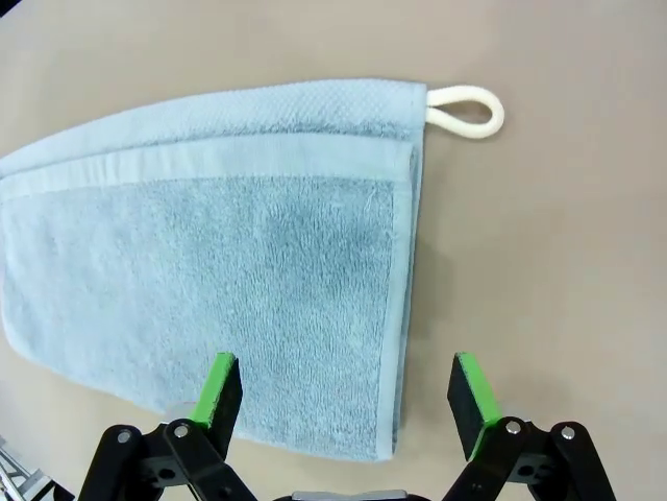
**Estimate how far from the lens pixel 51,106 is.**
19.3 cm

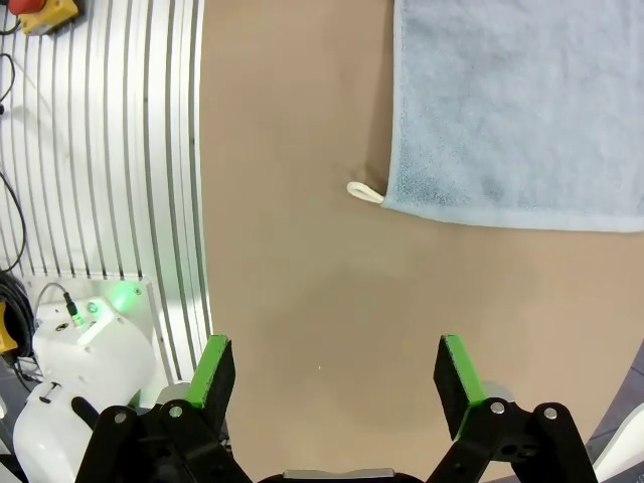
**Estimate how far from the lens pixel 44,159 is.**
38.6 cm

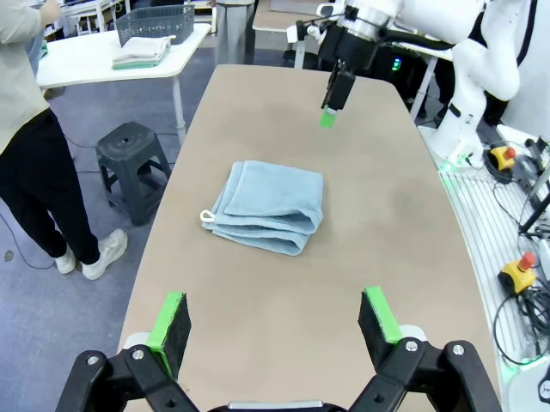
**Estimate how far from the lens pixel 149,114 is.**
224.0 cm

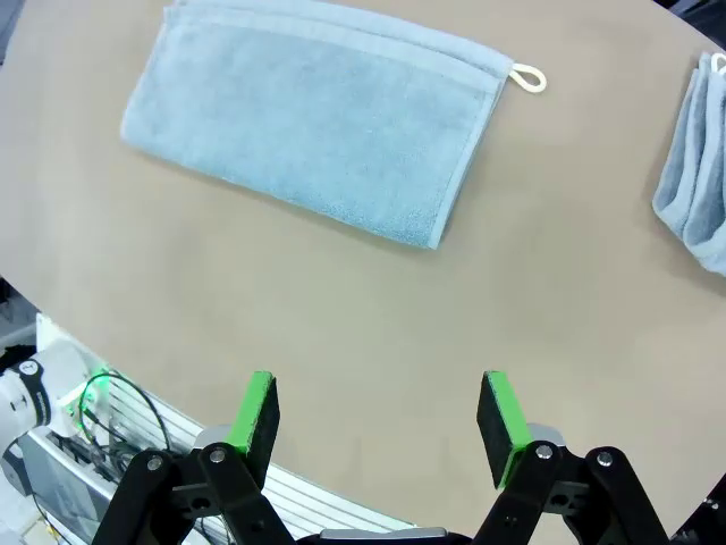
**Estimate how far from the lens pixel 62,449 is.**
69.2 cm

